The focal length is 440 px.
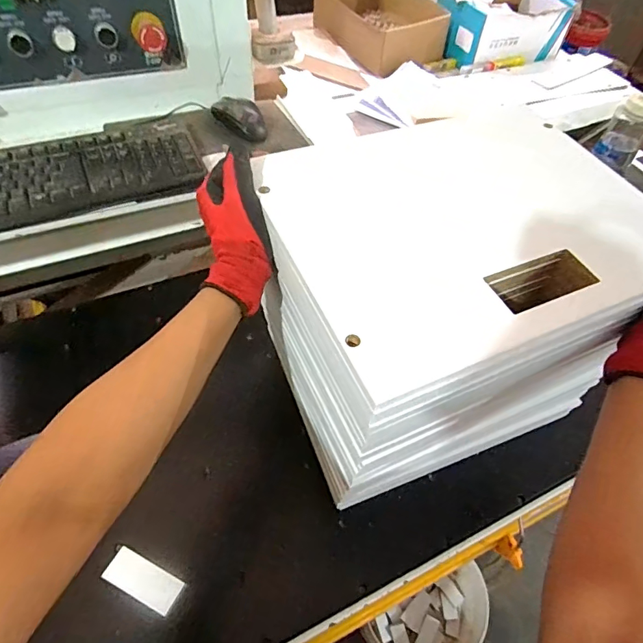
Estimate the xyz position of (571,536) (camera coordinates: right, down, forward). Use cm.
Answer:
(20.2, 17.4, 33.6)

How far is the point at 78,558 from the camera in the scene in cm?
31.2

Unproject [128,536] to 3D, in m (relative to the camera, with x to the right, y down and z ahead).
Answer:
(-0.242, 0.272, 0.557)

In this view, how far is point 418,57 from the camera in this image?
108.7 cm

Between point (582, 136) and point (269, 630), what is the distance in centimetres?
124.9

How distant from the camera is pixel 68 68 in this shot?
0.683m

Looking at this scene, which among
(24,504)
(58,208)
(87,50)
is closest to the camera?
(24,504)

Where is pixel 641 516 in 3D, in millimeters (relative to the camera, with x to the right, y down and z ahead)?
(249, 152, 322)

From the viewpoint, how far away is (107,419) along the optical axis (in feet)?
1.087

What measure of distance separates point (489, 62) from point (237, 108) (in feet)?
2.437

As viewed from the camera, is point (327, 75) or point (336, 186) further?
point (327, 75)

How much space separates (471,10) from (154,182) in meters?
0.896

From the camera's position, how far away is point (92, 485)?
31.5 centimetres

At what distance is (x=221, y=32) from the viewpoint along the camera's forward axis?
28.85 inches

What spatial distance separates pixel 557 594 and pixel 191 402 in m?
0.337

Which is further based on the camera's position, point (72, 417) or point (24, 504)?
point (72, 417)

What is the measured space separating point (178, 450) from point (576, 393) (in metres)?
0.559

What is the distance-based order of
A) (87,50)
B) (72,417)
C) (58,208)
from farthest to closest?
(87,50), (58,208), (72,417)

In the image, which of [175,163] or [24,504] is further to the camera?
[175,163]

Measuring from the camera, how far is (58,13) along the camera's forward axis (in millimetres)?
639

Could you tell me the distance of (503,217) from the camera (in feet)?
1.415

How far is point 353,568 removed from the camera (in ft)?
1.767

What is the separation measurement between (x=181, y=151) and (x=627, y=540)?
2.268 ft
